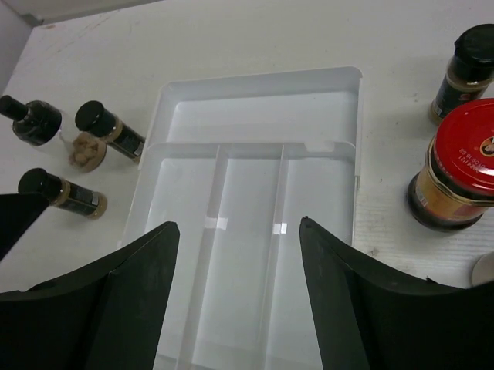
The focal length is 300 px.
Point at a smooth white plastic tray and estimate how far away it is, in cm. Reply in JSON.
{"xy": [249, 154], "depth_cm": 37.9}
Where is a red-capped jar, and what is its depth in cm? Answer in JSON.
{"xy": [450, 194], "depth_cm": 20.9}
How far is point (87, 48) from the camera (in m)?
0.586
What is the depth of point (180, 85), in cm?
42.3
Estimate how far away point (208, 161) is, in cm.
40.5
